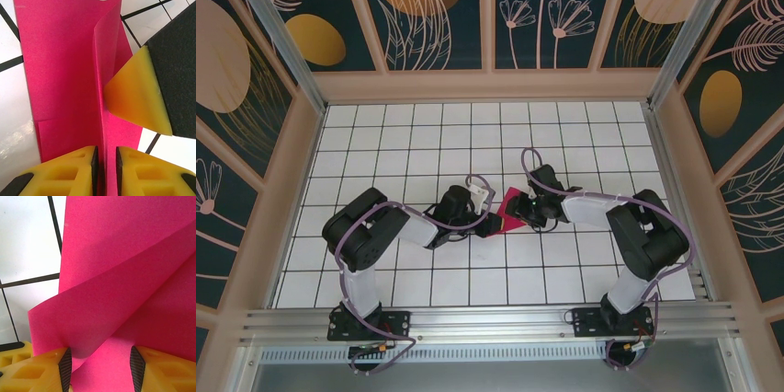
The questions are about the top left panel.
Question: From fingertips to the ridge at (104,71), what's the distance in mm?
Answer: 58

